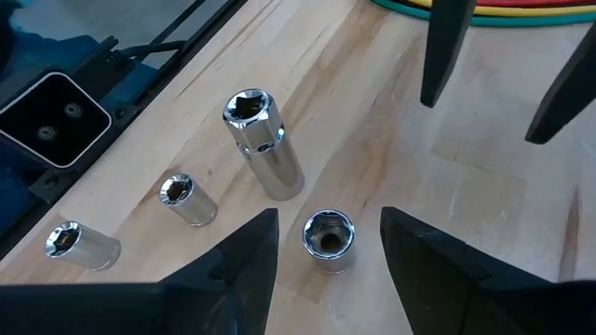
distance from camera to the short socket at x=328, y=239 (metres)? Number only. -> 0.120
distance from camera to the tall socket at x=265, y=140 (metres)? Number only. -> 0.117
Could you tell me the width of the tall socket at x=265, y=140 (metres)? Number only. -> 0.019
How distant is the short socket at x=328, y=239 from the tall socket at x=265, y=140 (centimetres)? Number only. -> 4.6
